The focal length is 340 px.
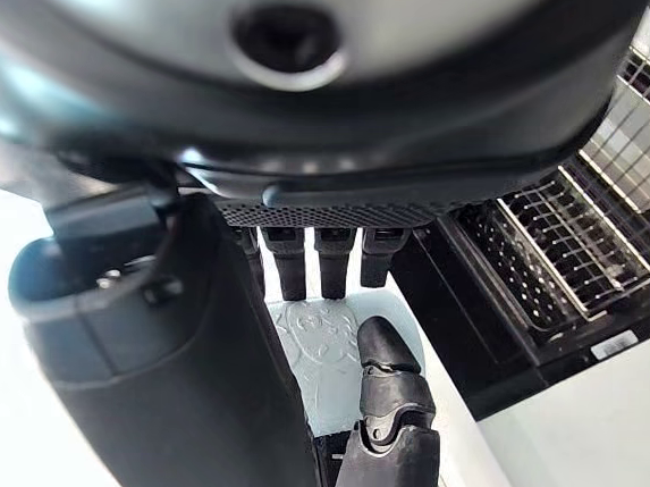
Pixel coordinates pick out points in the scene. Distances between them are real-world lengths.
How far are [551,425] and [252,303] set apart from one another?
41.0 centimetres

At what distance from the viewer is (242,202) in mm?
75

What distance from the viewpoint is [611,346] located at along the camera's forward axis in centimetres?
37.7

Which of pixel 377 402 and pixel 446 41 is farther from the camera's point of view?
pixel 377 402

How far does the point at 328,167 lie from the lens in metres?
0.06

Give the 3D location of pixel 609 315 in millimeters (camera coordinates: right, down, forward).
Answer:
(332, 84, 398)

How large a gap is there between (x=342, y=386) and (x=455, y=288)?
0.34 m

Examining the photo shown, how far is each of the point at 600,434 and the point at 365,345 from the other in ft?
1.21

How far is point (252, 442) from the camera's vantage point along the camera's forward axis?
2.43 inches

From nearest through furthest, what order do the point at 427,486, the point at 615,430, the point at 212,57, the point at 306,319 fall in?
the point at 212,57 < the point at 427,486 < the point at 306,319 < the point at 615,430

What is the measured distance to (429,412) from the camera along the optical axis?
0.11 meters

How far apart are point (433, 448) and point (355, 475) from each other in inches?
1.03

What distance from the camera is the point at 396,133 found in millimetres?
54

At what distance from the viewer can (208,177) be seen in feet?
0.19

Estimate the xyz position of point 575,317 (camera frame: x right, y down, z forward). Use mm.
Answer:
(295, 88, 402)

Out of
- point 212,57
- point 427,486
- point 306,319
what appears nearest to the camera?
point 212,57

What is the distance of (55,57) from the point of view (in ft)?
0.14

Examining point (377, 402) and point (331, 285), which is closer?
point (377, 402)

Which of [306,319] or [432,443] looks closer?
[432,443]

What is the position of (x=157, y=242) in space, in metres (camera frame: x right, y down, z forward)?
(-0.026, 0.000, 0.052)

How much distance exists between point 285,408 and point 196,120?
5.7 centimetres

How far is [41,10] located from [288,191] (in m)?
0.04

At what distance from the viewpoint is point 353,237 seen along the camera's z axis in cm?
13.9
